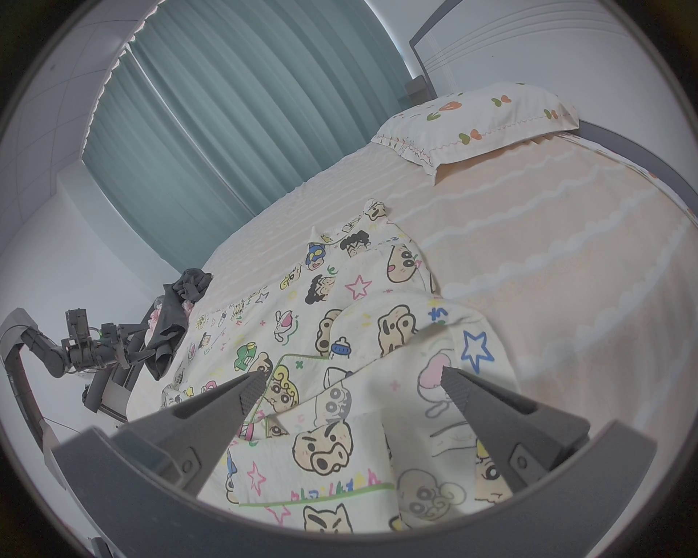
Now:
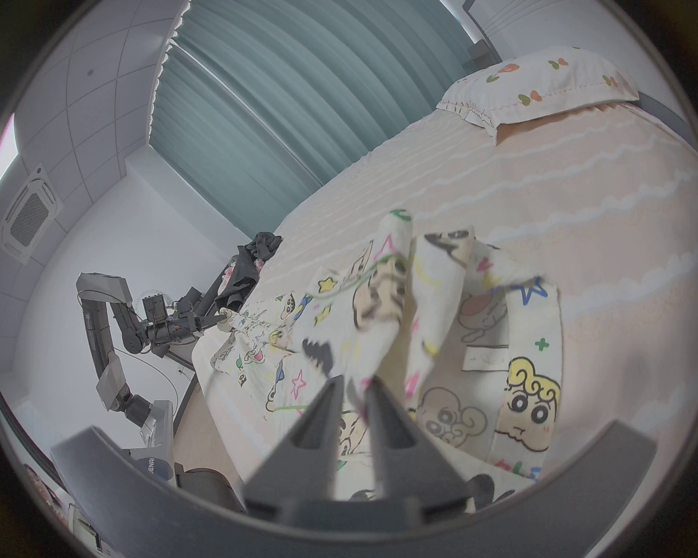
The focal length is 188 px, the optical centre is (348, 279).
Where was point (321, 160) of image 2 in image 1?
[254, 189]
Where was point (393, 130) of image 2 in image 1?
[327, 161]
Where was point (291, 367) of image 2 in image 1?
[241, 458]
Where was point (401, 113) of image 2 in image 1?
[335, 144]
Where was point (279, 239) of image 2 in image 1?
[209, 276]
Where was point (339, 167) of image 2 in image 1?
[273, 196]
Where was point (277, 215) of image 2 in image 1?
[207, 247]
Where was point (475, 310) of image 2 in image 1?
[436, 383]
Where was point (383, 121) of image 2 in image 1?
[318, 151]
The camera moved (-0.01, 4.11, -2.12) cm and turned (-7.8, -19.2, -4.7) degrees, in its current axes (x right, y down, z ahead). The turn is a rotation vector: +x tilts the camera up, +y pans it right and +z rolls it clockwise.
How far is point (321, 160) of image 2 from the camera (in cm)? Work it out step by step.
Match in image 1: (254, 189)
Lens distortion: too large to triangulate
Estimated depth ~ 149.7 cm
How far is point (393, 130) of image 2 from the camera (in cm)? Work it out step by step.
Match in image 1: (327, 161)
Lens distortion: too large to triangulate
Estimated depth ~ 115.7 cm
